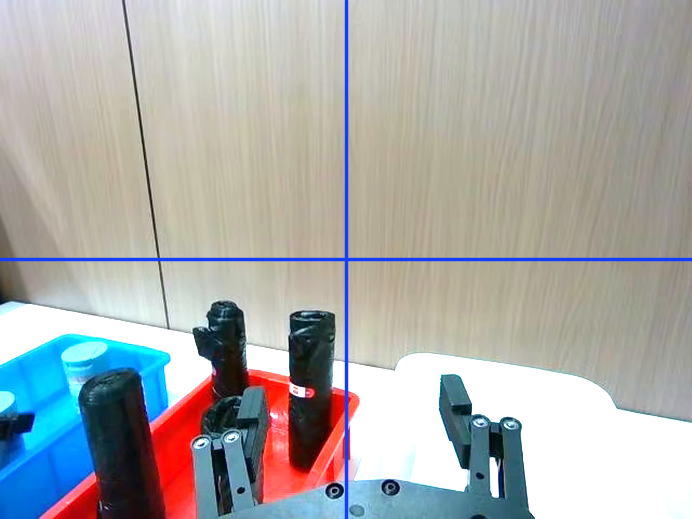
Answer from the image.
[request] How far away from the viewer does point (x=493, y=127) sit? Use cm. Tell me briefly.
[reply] 49.5 centimeters or so.
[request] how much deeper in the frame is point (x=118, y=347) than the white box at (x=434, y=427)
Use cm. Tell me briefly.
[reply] My estimate is 7.8 centimeters.
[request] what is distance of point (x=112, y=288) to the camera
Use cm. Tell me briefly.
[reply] That's 75.7 centimeters.
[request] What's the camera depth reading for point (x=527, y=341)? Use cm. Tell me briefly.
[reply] 55.7 centimeters from the camera.
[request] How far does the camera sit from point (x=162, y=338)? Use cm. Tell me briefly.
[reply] Close to 71.3 centimeters.
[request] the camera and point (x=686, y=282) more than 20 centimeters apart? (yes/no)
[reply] yes
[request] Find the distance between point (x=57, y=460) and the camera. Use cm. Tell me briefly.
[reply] I'd estimate 39.4 centimeters.
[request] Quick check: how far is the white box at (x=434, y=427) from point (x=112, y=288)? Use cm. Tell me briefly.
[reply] Approximately 60.4 centimeters.
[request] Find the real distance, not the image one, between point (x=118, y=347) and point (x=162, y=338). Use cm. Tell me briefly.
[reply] Just about 17.1 centimeters.
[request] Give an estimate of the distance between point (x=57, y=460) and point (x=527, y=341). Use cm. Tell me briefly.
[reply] I get 53.9 centimeters.
